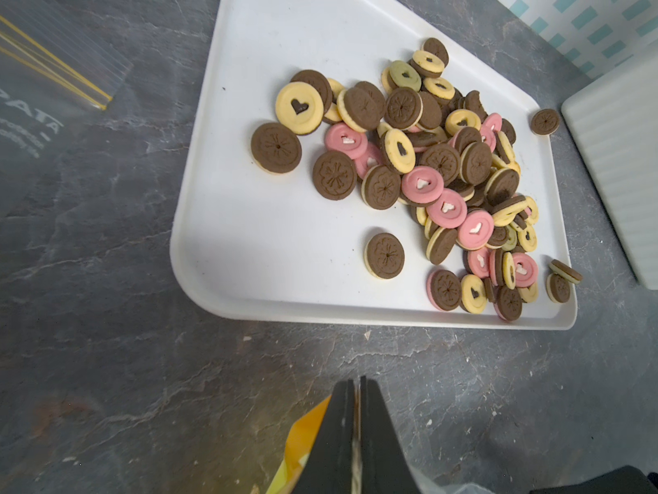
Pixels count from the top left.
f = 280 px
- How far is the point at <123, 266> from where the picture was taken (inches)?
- 5.5 inches or so.
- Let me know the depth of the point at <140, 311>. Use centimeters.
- The point at <140, 311> sits about 14.0 centimeters away.
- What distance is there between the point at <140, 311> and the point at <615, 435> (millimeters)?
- The distance is about 473 millimeters.
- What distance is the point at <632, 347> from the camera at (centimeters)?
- Approximately 34.9 centimeters.
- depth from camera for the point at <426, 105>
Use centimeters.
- Its depth is about 22.7 centimeters.
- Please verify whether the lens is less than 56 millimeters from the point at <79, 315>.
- No.
